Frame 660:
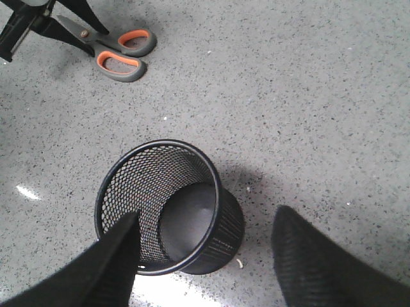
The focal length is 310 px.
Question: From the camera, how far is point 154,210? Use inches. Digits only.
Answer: 11.3

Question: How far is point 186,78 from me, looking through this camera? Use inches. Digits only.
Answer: 14.3

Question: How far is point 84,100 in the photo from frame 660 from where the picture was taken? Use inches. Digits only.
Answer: 15.5

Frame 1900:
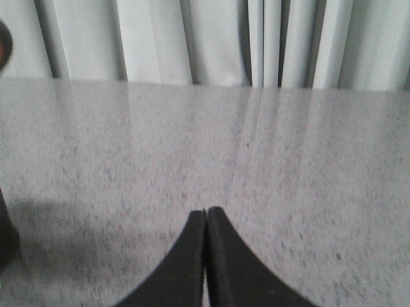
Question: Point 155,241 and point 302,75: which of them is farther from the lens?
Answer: point 302,75

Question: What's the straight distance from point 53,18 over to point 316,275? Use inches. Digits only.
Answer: 25.3

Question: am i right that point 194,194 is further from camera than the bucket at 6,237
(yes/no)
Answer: yes

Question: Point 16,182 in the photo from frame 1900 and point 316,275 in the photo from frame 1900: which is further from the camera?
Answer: point 16,182 in the photo from frame 1900

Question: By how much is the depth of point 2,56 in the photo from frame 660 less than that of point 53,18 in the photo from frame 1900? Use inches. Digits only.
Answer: 10.7

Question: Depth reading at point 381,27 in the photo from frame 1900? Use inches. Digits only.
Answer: 22.2

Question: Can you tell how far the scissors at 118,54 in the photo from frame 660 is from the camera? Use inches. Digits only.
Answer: 15.5

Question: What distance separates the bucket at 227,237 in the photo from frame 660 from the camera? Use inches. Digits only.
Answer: 9.1

